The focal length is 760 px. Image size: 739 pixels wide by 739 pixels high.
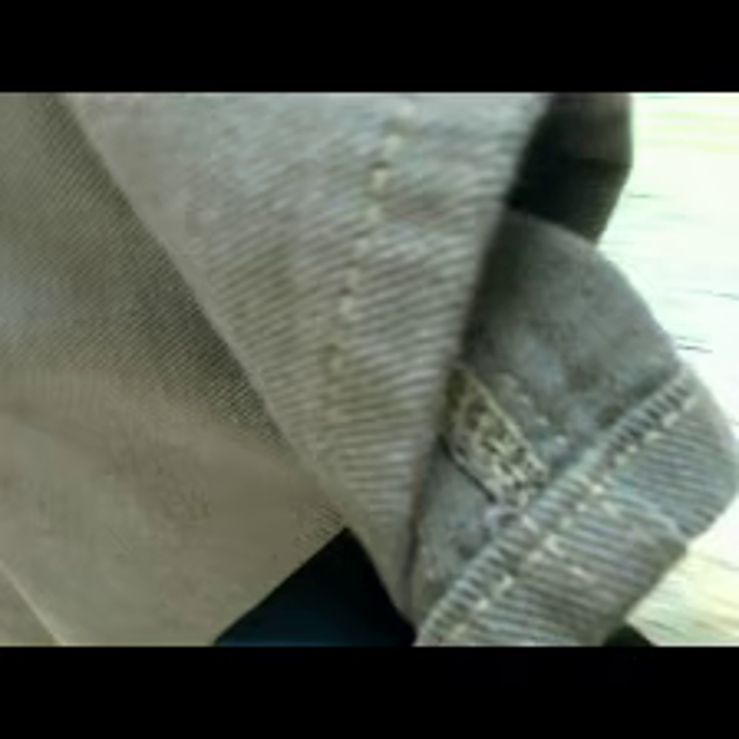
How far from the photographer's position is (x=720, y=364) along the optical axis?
271 millimetres

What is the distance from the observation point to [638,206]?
254 mm

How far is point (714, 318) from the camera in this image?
0.265m

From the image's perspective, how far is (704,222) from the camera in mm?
255

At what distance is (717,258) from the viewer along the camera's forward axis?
0.259 meters

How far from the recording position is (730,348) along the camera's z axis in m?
0.269

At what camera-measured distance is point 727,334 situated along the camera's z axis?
0.877 feet
